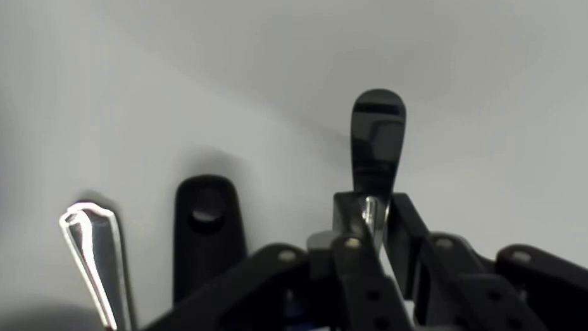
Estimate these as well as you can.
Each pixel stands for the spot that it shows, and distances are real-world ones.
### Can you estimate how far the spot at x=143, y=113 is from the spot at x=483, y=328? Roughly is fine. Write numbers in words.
one hundred forty-two millimetres

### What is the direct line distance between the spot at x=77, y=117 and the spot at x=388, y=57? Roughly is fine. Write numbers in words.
one hundred twenty-six millimetres

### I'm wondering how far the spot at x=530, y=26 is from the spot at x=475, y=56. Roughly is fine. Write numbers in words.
twenty-seven millimetres

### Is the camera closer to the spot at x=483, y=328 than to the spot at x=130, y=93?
yep

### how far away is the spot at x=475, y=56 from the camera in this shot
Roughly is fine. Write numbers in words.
two hundred two millimetres

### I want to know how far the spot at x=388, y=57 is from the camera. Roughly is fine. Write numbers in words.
one hundred ninety-five millimetres

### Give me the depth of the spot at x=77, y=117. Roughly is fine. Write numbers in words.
one hundred seventy-seven millimetres

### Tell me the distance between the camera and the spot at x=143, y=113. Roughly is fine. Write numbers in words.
one hundred eighty-one millimetres

